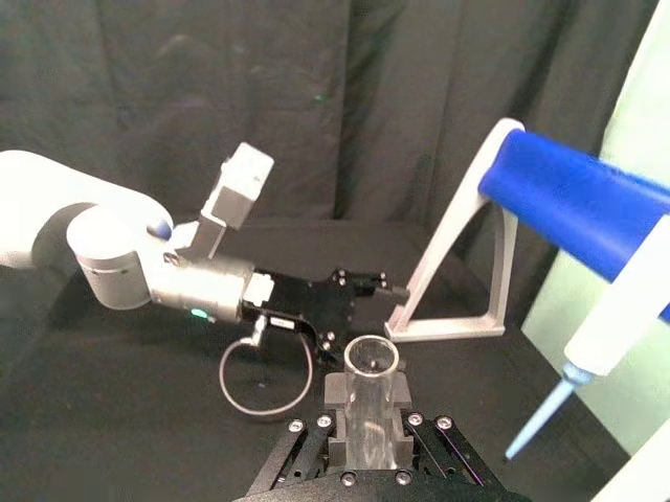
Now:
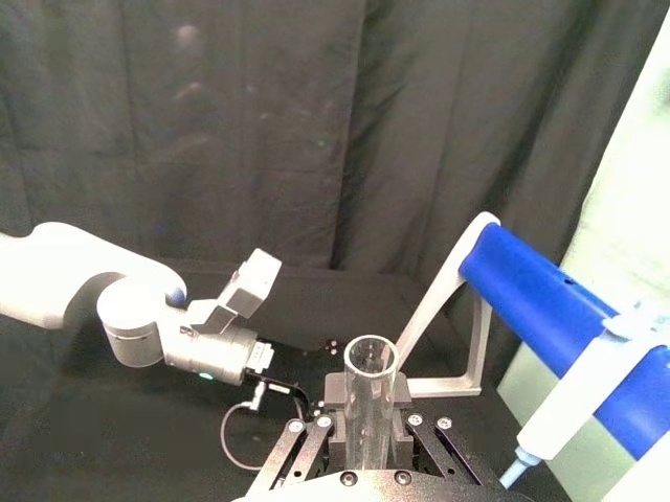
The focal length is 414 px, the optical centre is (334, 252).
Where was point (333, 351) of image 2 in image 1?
[341, 282]
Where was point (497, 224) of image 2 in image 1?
[522, 130]
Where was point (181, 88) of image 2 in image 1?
[159, 19]
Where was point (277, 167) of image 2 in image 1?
[271, 107]
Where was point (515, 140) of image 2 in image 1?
[529, 63]
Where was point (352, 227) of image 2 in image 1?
[355, 172]
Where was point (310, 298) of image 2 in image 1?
[314, 247]
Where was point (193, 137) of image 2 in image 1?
[176, 76]
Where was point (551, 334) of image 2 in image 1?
[597, 234]
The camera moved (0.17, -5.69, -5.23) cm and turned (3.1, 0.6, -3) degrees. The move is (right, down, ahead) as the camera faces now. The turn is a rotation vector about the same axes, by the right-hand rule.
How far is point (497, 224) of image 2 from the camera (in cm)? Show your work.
Match in image 1: (522, 130)
Lens distortion: small
Without the rotation = (522, 130) rotated by (-3.1, -0.6, 3) degrees = (520, 164)
Disparity in y = 164 − 224 = -60 px
Pixels from centre = 164 − 252 = -88 px
Depth = (focal length × move down − pixels from centre × move ahead) ÷ disparity = (414 × (-5.69) − (-88) × (-5.23)) ÷ (-60) = (-2355.66 − 460.24) ÷ (-60) = -2815.9 ÷ (-60) = 46.9 cm
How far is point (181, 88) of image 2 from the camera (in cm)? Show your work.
Match in image 1: (159, 19)
Lens distortion: small
Without the rotation = (159, 19) rotated by (-3.1, -0.6, 3) degrees = (171, 38)
Disparity in y = 38 − 88 = -50 px
Pixels from centre = 38 − 252 = -214 px
Depth = (focal length × move down − pixels from centre × move ahead) ÷ disparity = (414 × (-5.69) − (-214) × (-5.23)) ÷ (-50) = (-2355.66 − 1119.22) ÷ (-50) = -3474.88 ÷ (-50) = 69.5 cm
